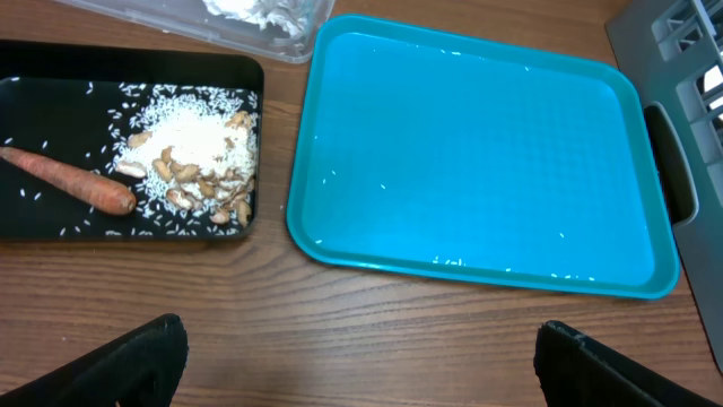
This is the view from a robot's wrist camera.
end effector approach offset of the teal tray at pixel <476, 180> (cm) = 29.7
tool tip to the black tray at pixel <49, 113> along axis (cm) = 28.0
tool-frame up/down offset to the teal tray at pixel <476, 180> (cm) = down by 7.8
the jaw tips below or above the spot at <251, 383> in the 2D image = above
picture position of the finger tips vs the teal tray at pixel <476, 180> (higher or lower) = lower
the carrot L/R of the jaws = left
